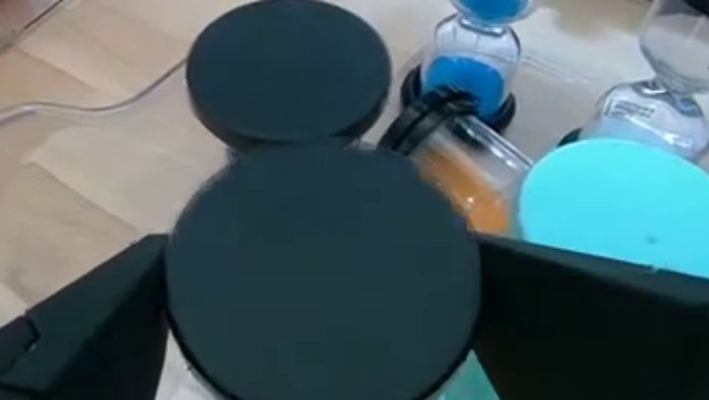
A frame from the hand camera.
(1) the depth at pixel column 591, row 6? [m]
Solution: roughly 0.328 meters
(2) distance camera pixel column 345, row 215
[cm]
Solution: roughly 9.8 centimeters
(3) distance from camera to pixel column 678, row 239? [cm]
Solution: roughly 12.8 centimeters
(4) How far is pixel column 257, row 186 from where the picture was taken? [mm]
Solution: roughly 99 millimeters
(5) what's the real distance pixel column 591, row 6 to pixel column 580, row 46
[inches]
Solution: roughly 1.3 inches
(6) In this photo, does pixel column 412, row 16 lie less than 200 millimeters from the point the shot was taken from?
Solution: nope
